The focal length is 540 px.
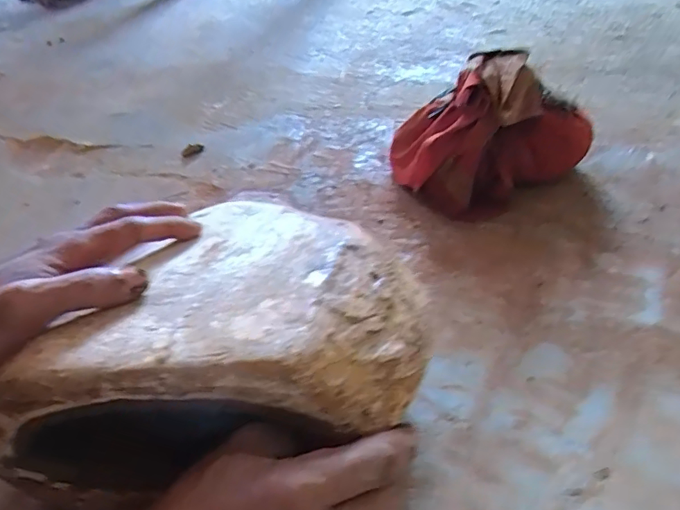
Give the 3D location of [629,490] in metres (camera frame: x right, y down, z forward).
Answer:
(0.169, 0.138, 0.314)

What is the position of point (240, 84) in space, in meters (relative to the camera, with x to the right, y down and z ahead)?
(-0.165, -0.285, 0.895)

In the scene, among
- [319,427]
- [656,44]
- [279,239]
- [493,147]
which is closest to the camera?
[319,427]

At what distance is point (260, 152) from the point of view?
69.8cm

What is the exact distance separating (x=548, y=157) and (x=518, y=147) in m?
0.04

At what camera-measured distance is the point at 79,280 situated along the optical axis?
0.29 meters

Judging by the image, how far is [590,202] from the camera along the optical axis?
0.53 meters

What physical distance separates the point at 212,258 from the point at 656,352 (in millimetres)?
324

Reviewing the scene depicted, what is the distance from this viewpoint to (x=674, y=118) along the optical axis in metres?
0.65

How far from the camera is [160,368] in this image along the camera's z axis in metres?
0.26

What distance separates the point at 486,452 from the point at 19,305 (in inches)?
11.22

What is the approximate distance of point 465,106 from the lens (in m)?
0.52

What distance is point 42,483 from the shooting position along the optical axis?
310mm

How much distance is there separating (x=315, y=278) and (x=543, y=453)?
18.4 centimetres

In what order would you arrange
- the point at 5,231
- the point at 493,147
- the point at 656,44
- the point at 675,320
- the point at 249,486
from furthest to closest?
the point at 656,44 → the point at 5,231 → the point at 493,147 → the point at 675,320 → the point at 249,486

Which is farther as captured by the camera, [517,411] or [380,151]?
[380,151]

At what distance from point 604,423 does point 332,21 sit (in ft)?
3.19

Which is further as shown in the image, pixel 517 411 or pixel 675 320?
pixel 675 320

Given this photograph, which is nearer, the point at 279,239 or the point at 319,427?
the point at 319,427

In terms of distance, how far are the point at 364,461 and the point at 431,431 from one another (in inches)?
4.71

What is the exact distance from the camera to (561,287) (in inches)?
17.61

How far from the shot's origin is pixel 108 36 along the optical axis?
1.22m

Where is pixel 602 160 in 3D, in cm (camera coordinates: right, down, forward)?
(28.7, -10.3, 58.6)
